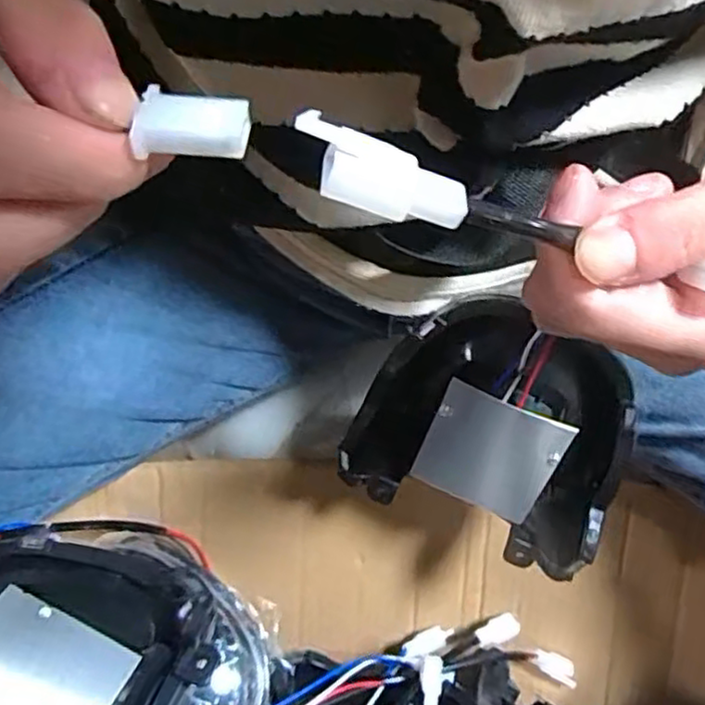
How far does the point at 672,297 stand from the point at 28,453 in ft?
1.042

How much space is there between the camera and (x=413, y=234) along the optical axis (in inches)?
11.61

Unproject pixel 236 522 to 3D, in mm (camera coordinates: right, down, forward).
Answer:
(-71, 104, 456)

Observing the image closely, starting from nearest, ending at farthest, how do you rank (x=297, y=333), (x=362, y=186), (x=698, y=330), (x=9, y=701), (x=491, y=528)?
(x=362, y=186) < (x=698, y=330) < (x=9, y=701) < (x=297, y=333) < (x=491, y=528)

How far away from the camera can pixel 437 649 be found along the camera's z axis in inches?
18.70

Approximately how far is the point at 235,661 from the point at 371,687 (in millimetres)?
103

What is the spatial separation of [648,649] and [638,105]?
37.2 centimetres

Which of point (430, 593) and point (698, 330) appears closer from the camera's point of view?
point (698, 330)

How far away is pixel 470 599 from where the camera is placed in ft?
1.575

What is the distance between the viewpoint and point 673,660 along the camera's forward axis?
1.507 ft

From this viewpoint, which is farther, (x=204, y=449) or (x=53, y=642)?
(x=204, y=449)

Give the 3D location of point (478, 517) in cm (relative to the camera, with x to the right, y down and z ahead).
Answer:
(8.5, 10.6, 46.4)

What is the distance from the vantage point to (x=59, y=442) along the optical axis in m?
0.370

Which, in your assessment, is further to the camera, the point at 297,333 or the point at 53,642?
the point at 297,333

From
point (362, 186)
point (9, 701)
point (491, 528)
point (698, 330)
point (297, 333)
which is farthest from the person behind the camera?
point (491, 528)

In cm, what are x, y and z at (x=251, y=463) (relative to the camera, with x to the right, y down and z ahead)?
(-6.2, 6.8, 45.3)

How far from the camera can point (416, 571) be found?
18.65 inches

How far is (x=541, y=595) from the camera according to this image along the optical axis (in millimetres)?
477

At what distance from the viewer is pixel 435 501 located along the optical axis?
0.462 metres

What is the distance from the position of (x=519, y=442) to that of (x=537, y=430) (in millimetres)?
19

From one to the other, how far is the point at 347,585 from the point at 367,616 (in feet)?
0.091

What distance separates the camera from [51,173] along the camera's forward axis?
0.121m

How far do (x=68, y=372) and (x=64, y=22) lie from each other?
269 mm
